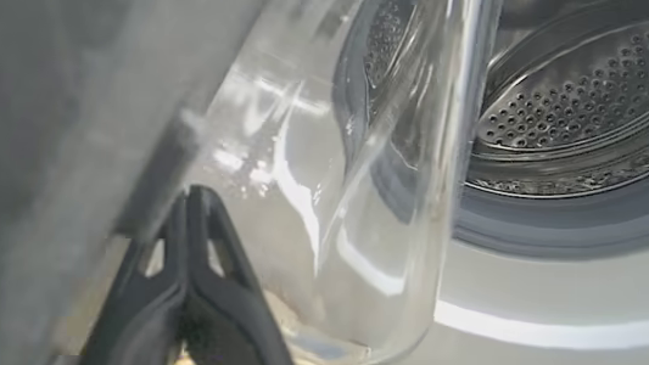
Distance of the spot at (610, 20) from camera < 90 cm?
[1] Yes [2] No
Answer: [1]
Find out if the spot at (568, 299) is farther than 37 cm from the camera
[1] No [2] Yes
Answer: [2]
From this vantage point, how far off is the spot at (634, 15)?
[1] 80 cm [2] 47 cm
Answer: [2]
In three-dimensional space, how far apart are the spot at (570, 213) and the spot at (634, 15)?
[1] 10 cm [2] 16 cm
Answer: [2]
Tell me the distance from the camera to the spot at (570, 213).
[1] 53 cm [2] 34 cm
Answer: [1]
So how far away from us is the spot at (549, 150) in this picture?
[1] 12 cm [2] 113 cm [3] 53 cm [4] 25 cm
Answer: [3]
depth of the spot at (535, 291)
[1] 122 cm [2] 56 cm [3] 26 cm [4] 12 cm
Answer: [2]
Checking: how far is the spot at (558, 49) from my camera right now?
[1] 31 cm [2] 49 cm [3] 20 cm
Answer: [2]
